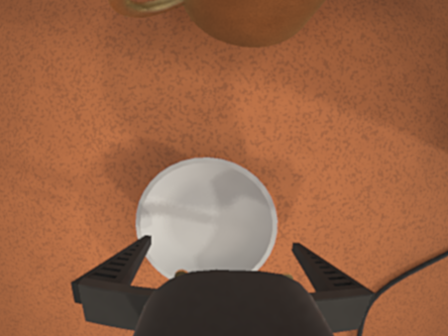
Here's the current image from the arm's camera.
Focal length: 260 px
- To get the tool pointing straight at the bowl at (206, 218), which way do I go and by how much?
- 0.4 inches left, 0.4 inches up
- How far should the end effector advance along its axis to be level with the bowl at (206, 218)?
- 0.8 inches
